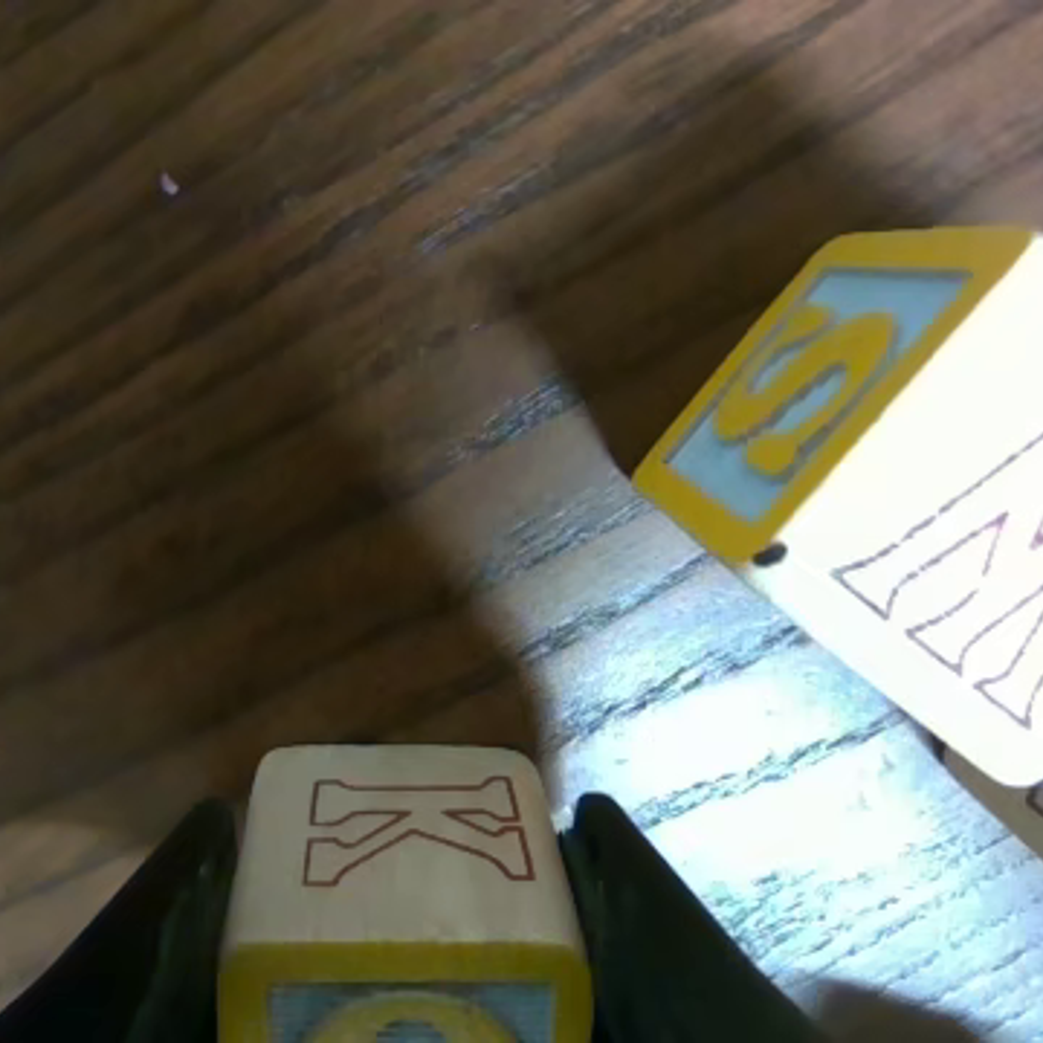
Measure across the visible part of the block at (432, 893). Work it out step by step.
True size ≈ 2.8 cm
Edge pixels: (233, 893), (569, 893)
Size in the image = 569 − 233 = 336 px
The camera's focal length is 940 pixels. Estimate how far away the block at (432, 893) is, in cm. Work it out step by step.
Depth = focal length × true size ÷ size in the image = 940 × 2.8 ÷ 336 = 7.8 cm
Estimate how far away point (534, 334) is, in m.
0.090
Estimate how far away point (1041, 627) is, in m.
0.065
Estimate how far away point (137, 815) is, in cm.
10.3
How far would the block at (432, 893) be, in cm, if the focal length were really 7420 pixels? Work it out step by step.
Depth = focal length × true size ÷ size in the image = 7420 × 2.8 ÷ 336 = 61.8 cm
